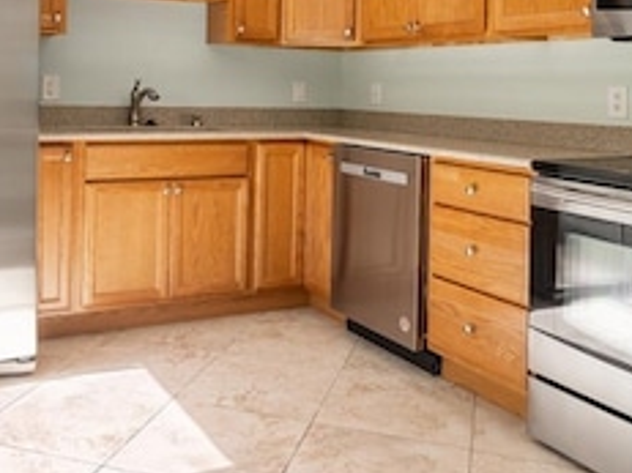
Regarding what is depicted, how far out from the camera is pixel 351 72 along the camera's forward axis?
4428 mm

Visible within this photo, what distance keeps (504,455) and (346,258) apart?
121cm

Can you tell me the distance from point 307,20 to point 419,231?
53.8 inches

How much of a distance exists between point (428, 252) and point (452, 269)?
0.48 ft

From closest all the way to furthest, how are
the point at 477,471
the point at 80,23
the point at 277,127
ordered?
the point at 477,471, the point at 80,23, the point at 277,127

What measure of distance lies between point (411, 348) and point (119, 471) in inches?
52.9

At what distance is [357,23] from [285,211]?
40.7 inches

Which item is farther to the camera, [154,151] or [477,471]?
[154,151]

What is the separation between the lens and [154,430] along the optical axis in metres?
2.62

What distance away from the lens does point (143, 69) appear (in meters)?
3.86

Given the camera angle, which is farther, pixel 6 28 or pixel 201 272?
pixel 201 272

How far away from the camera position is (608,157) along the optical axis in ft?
9.14

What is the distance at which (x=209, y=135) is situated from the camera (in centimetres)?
356

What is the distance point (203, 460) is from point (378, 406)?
2.46 feet

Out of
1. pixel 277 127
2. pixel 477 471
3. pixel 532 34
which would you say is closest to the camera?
pixel 477 471

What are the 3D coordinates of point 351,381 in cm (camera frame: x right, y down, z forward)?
(12, 53, 315)

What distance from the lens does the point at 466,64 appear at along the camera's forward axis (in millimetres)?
3689

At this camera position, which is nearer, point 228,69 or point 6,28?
point 6,28

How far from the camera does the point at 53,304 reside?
3.33 meters

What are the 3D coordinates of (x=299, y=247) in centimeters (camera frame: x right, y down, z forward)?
(-10, 3, 391)

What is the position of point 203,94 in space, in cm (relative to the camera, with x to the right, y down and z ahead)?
(-62, -79, 408)

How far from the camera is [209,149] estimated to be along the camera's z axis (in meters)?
3.55

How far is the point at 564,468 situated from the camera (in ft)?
8.41
